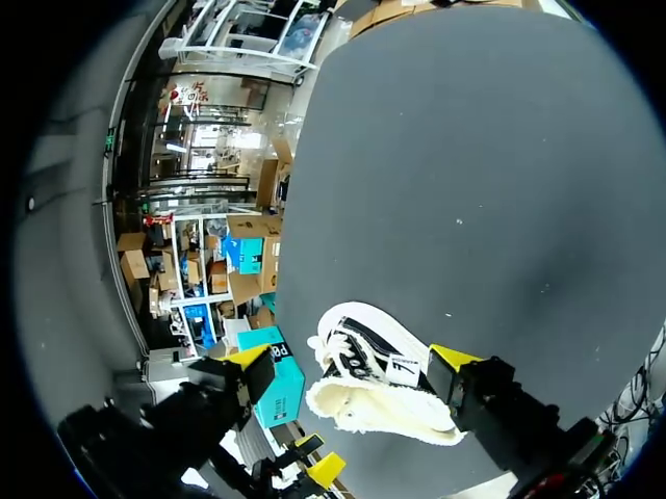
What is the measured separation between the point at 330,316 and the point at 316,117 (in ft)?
1.341

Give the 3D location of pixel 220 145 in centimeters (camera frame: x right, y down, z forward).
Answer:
(-282.4, -267.3, 368.0)

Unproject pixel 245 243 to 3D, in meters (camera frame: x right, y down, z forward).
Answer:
(-0.711, -0.153, 1.392)

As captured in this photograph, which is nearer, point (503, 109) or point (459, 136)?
point (503, 109)

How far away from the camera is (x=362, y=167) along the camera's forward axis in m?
0.297

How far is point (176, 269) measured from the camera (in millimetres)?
2057

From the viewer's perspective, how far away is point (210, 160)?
12.307 feet

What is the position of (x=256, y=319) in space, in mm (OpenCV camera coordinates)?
(-932, 549, 2050)

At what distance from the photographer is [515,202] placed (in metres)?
0.141

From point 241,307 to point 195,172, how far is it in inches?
129.94

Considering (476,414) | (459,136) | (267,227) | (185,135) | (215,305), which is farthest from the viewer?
(185,135)

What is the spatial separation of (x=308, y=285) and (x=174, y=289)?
2.822 metres

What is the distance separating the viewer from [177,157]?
3.307 m

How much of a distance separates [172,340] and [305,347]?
409.6 cm

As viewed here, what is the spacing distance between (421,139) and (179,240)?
282.2 cm

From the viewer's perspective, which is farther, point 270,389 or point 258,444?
point 258,444

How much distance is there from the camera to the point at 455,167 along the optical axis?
185 mm

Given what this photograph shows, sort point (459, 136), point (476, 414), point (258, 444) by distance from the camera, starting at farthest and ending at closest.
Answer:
point (258, 444)
point (459, 136)
point (476, 414)

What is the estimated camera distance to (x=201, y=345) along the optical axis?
9.449ft

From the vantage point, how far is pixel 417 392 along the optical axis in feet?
0.561

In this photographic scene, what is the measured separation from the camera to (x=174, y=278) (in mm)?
2125

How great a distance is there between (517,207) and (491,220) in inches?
1.15

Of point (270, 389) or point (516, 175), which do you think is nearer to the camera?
point (516, 175)
